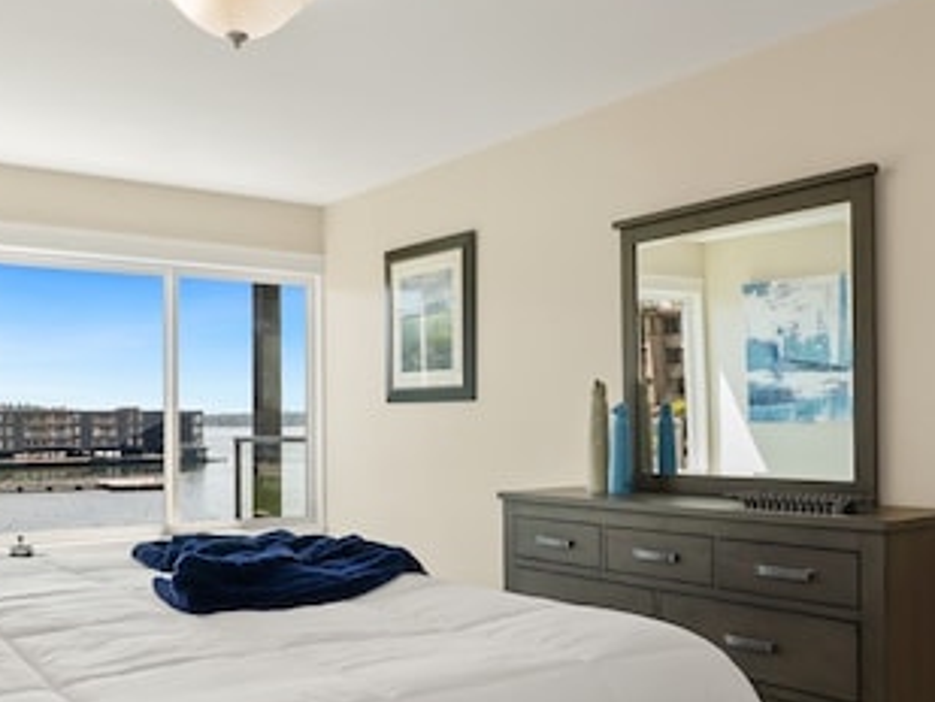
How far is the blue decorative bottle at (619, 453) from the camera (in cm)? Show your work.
Opposite edges: (620, 401), (620, 494)
Real size ~ 35.6 cm
Size in the image = 494 - 401 = 93 px
Focal length ~ 1010 px
Distance from the camera = focal length * real size / size in the image = 1010 * 35.6 / 93 = 386.6 cm
